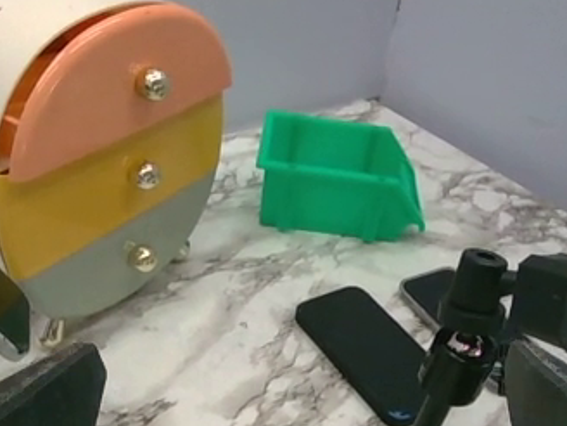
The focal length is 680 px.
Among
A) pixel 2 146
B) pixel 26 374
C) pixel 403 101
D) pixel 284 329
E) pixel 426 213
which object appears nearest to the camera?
pixel 26 374

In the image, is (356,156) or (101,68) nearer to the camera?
(101,68)

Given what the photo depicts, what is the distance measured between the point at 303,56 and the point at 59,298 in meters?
0.528

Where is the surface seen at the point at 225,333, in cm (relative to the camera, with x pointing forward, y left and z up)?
(57.8, 4.9, -10.3)

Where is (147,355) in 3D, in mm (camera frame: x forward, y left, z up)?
(547, 109, -115)

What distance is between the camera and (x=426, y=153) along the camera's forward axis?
0.905 metres

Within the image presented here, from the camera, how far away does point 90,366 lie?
14.6 cm

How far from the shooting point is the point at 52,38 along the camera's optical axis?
427 millimetres

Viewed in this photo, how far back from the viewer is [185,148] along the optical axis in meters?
0.556

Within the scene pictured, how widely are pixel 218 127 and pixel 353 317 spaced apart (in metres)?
0.202

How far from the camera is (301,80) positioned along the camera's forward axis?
36.86 inches

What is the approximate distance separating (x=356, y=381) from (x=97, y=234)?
230 mm

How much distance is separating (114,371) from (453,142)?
62.3cm

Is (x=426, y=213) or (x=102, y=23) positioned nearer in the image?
(x=102, y=23)

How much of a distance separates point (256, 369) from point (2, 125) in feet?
0.863

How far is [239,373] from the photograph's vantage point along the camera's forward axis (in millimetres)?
541

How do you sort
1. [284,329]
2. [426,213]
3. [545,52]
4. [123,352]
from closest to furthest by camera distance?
[123,352] → [284,329] → [426,213] → [545,52]

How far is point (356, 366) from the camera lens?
0.547 metres

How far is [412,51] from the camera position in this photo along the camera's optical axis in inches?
38.96

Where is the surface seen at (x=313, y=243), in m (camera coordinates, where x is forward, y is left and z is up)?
(0.701, -0.032, -0.032)

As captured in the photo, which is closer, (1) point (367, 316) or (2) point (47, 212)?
(2) point (47, 212)

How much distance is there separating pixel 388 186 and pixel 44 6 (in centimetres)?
35.2

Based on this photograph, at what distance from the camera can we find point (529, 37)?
83.8 centimetres
